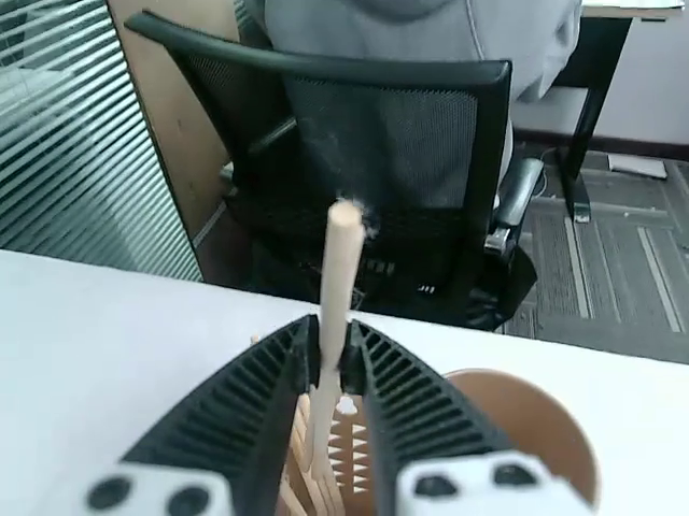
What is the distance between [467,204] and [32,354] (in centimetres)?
53.4

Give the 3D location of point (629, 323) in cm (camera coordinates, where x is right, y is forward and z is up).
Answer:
(78.1, 138.9, -18.4)

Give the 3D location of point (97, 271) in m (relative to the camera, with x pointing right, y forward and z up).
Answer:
(-0.275, 0.520, -0.014)

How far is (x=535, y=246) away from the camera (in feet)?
5.352

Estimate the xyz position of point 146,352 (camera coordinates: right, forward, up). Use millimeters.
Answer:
(-190, 444, -85)

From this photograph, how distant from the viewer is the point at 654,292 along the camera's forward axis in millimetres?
1475

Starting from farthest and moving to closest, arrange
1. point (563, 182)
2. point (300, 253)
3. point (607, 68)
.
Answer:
point (563, 182) → point (607, 68) → point (300, 253)

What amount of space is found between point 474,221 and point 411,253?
0.130 metres

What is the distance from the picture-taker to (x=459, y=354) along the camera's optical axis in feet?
1.434

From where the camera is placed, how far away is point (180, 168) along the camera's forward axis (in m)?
1.132

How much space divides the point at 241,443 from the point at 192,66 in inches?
25.17

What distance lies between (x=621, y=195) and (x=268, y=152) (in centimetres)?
154.3

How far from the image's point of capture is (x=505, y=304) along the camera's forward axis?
842 mm

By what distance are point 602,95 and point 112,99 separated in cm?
147.2

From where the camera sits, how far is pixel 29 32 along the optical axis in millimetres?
740

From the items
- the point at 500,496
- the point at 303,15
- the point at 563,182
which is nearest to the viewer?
the point at 500,496

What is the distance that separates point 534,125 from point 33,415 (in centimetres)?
193.2

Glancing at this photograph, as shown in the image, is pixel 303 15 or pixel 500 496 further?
pixel 303 15

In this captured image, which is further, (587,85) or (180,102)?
(587,85)

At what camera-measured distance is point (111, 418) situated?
1.299 feet

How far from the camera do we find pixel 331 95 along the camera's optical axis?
0.584 meters

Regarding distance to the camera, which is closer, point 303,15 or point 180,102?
point 303,15

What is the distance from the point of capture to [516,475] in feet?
0.255
